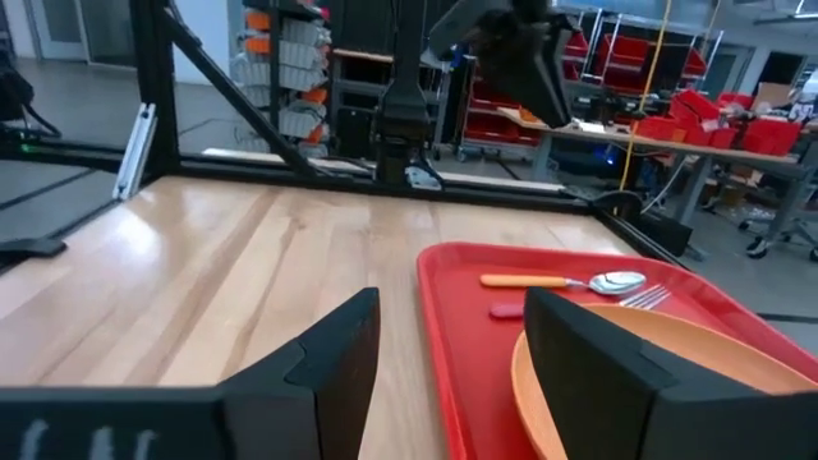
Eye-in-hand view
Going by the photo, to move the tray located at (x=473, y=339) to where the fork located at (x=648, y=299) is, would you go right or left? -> right
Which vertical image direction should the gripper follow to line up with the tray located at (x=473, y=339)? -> down
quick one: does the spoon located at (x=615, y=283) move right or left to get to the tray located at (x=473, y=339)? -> left
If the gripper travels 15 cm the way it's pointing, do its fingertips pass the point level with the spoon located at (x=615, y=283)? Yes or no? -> no
